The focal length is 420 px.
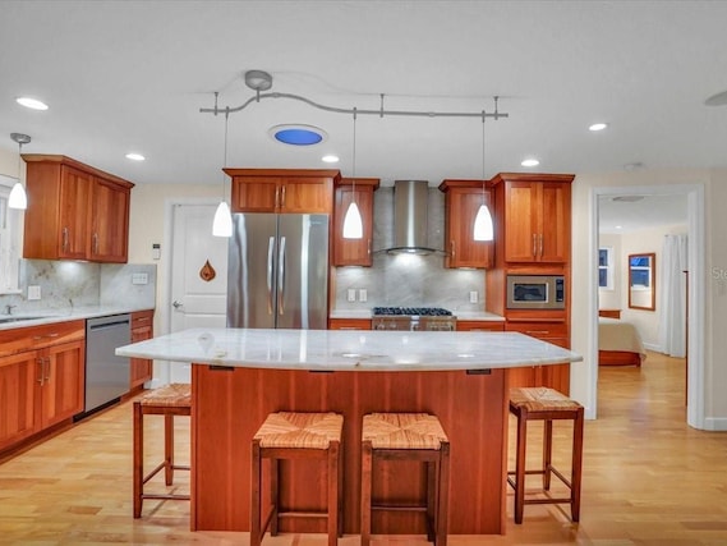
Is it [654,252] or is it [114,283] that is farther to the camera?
[654,252]

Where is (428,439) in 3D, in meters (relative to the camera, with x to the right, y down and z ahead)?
(0.26, 0.67, 1.68)

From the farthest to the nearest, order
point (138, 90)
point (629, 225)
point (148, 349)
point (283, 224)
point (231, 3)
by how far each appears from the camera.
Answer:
1. point (629, 225)
2. point (283, 224)
3. point (138, 90)
4. point (148, 349)
5. point (231, 3)

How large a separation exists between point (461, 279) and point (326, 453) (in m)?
3.20

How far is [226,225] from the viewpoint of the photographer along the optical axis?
96.5 inches

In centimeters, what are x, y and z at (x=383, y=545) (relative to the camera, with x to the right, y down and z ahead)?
(10, 128, 197)

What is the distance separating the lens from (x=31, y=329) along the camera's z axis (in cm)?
298

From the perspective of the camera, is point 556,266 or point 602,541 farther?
point 556,266

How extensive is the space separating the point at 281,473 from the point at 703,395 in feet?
12.0

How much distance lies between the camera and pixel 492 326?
384 cm

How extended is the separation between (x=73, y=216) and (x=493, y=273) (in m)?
3.95

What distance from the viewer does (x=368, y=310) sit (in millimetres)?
4355

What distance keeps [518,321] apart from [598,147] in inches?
63.3

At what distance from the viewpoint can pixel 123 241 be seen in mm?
4466

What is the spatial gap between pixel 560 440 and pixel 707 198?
2439 millimetres

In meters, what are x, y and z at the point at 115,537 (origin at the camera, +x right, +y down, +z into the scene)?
(-1.18, 1.26, 2.01)

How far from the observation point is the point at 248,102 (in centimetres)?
225

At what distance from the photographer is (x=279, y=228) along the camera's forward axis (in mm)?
3849

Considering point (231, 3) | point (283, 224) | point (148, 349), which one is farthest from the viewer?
point (283, 224)

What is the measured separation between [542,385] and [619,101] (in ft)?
7.90

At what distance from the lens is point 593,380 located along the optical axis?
3795 millimetres

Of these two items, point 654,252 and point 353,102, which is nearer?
point 353,102

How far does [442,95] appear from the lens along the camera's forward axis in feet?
7.46
